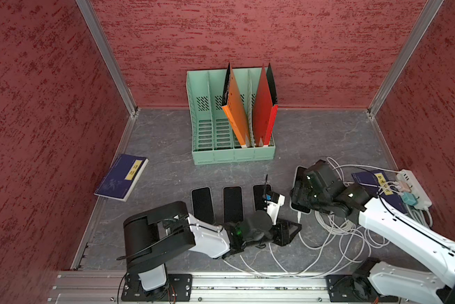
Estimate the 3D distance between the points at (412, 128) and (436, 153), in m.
0.156
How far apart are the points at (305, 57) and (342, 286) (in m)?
0.822
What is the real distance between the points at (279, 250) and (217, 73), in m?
0.678
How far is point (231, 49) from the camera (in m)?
1.019
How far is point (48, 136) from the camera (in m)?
0.728
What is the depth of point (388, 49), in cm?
102.4
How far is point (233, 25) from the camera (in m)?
0.936
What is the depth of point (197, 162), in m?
1.019
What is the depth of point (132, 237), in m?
0.470
